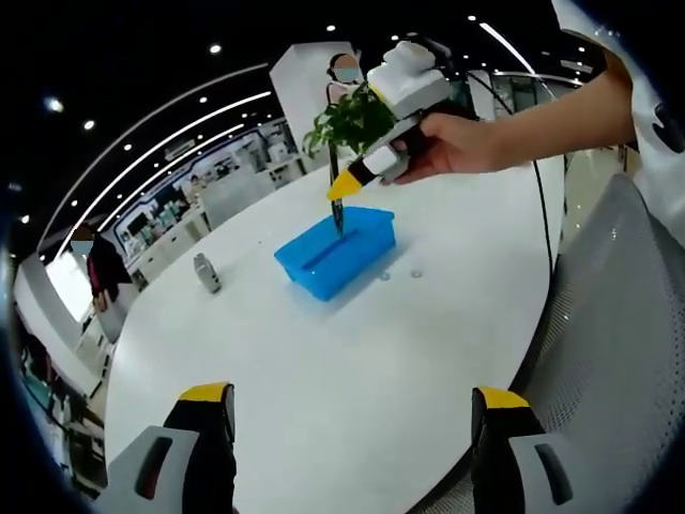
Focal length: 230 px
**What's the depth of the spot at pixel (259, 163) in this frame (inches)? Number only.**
109.4

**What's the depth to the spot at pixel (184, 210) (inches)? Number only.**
151.0

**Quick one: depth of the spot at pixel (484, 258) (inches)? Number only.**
10.9

